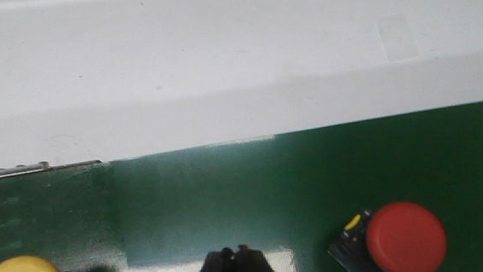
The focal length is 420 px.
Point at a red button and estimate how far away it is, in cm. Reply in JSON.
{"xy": [406, 240], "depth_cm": 22.0}
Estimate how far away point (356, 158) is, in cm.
29.0
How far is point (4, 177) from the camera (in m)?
0.277
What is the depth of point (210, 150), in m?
0.288
